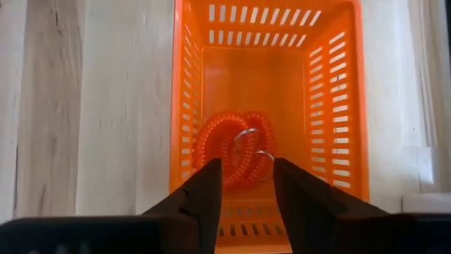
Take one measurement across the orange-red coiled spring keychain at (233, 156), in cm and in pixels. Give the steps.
Actual size ≈ 5.4 cm
Endpoints: (233, 113), (233, 187)
Size in pixels = 187 - 113 = 74 px
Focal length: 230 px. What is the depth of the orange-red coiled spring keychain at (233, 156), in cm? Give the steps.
Distance = focal length * actual size / size in pixels = 230 * 5.4 / 74 = 16.8 cm
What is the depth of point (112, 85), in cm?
17.4
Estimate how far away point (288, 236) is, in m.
0.089
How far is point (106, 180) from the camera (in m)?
0.169
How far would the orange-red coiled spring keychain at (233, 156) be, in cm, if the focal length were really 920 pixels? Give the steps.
Distance = focal length * actual size / size in pixels = 920 * 5.4 / 74 = 67.1 cm
